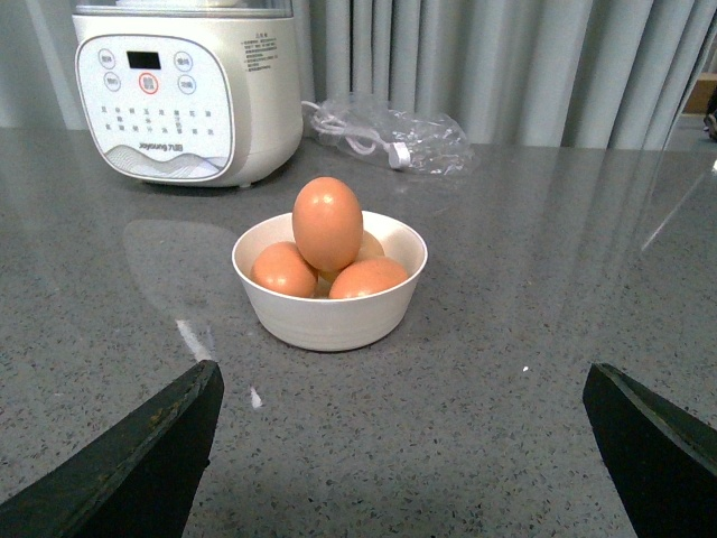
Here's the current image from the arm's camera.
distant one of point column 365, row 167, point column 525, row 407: point column 365, row 167
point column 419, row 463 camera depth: 20 cm
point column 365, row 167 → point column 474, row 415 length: 41 cm
